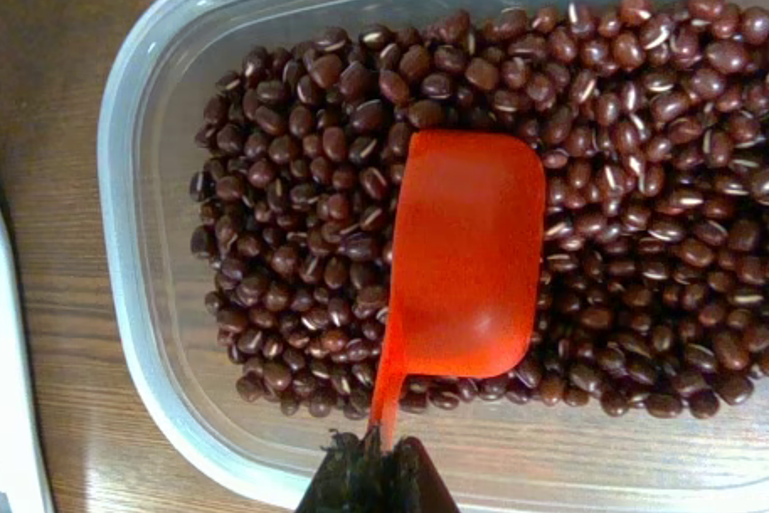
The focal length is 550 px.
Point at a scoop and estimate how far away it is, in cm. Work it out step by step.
Position in the image: (472, 190)
Endpoints: (390, 284), (534, 303)
Size in pixels = √((534 - 390)² + (303 - 284)²) = 145 px
Real size ≈ 3.0 cm
Depth = focal length × real size / size in pixels = 550 × 3.0 / 145 = 11.4 cm
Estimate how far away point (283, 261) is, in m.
0.134
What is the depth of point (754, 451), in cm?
15.5
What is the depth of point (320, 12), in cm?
11.9
